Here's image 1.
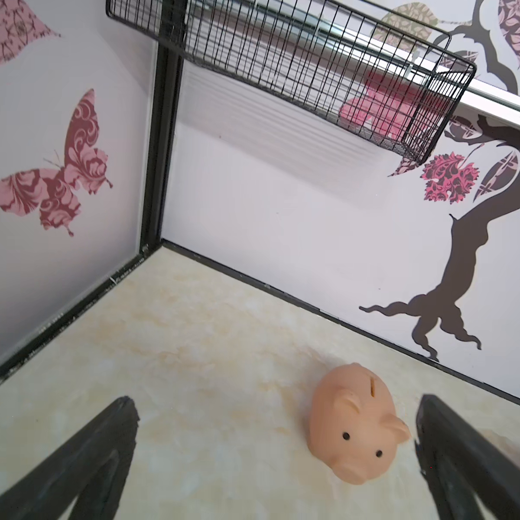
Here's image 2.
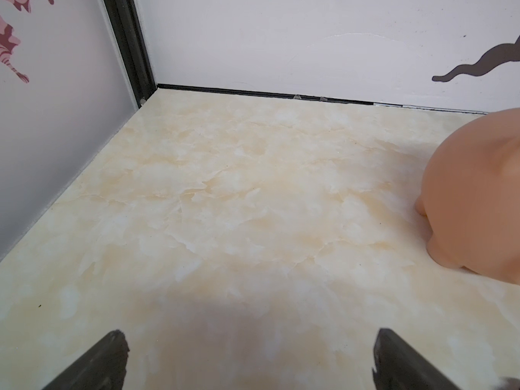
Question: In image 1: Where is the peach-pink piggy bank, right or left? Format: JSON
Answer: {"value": "right"}

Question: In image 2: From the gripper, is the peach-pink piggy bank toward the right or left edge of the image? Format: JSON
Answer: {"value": "right"}

